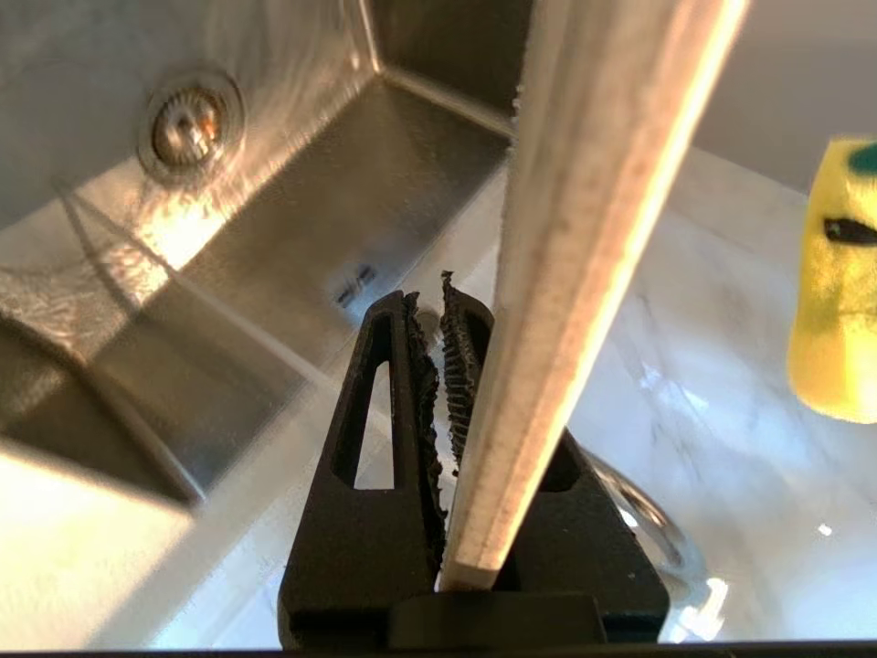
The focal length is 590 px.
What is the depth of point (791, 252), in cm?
61.5
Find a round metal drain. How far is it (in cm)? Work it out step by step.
Location: (192, 124)
Edges: (190, 71), (190, 186)
Size in pixels = 186 - 71 = 115 px
True size: about 10.6 cm
Distance = focal length * true size / size in pixels = 590 * 10.6 / 115 = 54.4 cm
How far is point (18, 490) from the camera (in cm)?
32.0
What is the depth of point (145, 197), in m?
0.55
